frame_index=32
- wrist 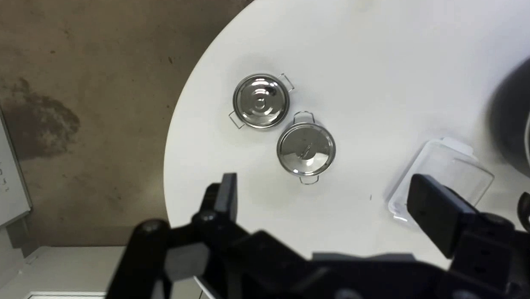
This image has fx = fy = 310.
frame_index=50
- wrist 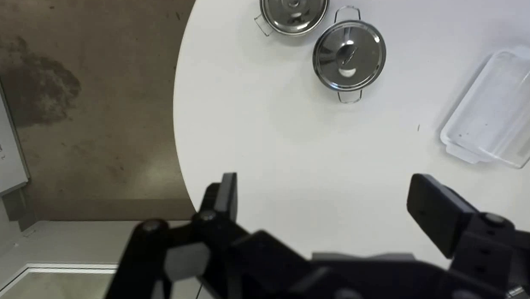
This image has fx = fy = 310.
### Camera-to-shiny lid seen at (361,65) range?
17.3 in or so.

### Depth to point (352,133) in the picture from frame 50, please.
Somewhere near 21.2 in.

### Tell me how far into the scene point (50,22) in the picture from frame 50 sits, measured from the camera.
About 51.2 in.

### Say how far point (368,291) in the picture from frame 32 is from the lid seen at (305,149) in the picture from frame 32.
Estimated: 17.9 in.

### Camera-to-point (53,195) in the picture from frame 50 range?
About 60.5 in from the camera.

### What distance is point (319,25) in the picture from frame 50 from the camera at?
Its depth is about 19.4 in.

